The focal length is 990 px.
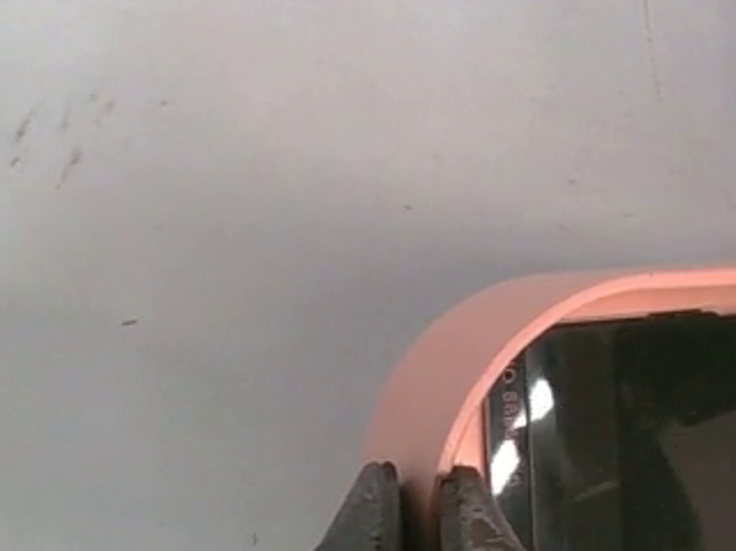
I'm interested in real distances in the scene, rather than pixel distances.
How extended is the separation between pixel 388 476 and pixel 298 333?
0.102 meters

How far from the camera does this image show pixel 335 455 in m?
0.225

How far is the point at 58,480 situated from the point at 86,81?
0.102 metres

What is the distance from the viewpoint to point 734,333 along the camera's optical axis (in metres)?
0.189

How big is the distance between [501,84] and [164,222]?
0.111 meters

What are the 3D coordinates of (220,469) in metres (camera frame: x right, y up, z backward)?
(-0.032, -0.042, -0.215)

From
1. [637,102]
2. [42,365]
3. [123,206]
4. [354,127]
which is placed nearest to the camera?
[42,365]

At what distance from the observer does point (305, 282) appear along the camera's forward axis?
0.244 metres

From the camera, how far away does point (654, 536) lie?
18.4 cm

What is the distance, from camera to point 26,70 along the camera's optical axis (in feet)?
0.820

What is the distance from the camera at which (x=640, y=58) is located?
1.045 feet

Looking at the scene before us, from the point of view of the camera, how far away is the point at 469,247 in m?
0.263

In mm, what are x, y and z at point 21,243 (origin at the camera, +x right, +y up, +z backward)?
(-77, 7, -228)

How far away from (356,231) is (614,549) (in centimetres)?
10.9

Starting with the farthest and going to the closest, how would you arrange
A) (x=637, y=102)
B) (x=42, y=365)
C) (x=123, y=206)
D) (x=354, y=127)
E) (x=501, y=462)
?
(x=637, y=102) > (x=354, y=127) > (x=123, y=206) > (x=42, y=365) > (x=501, y=462)

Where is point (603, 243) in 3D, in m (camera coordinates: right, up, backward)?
(0.067, 0.009, -0.278)

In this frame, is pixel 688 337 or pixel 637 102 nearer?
pixel 688 337

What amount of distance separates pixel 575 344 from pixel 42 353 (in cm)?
11.4

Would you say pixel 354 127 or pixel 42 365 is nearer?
pixel 42 365

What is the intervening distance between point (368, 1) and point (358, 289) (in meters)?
0.095

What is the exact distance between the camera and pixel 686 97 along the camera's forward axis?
317mm

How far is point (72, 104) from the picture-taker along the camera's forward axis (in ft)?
0.816
